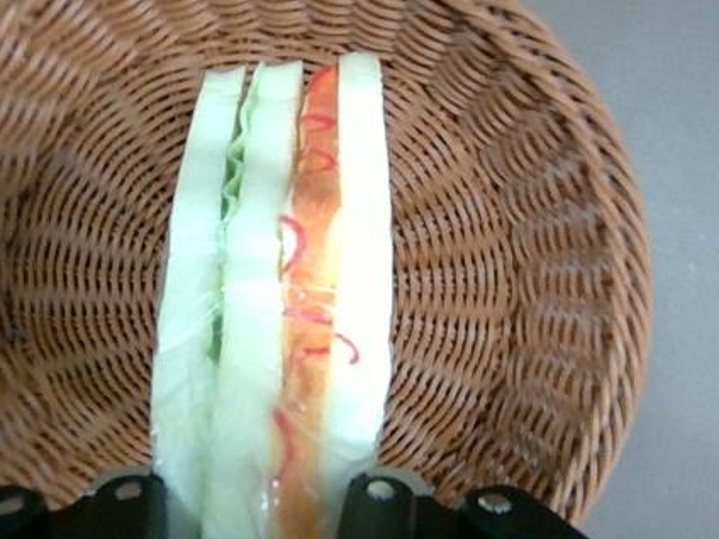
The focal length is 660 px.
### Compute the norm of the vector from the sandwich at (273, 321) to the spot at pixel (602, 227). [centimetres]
About 16 cm, straight-line.

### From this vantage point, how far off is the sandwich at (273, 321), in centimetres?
The sandwich at (273, 321) sits about 13 cm away.

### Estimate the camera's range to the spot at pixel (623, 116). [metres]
About 0.29 m.

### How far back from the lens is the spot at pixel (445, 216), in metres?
The spot at pixel (445, 216) sits about 0.28 m away.

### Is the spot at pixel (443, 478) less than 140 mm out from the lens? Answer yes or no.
no

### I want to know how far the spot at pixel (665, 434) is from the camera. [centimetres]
Estimated at 32 cm.

